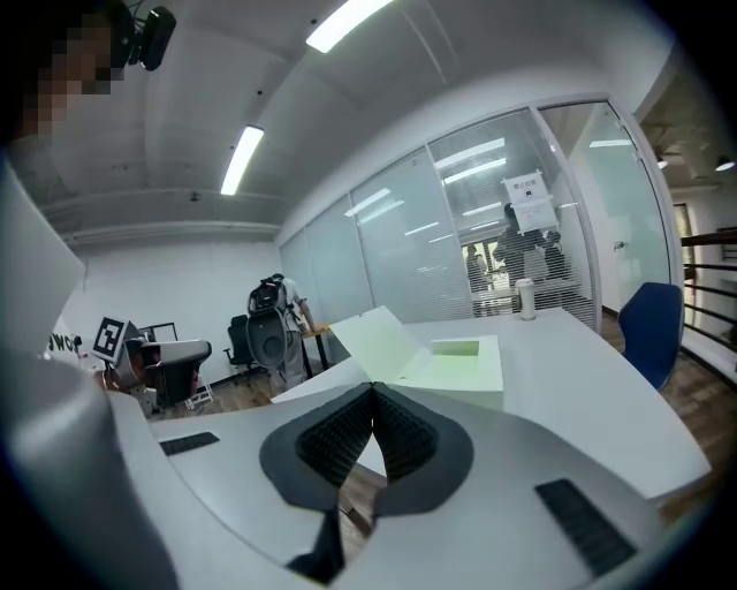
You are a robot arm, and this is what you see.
From the camera, how far is the lid at column 380, row 340? Give it in cm.
58 cm
How much further away from here is the spot at pixel column 248, row 355 than the spot at pixel column 402, row 299? Give it in cm.
78 cm
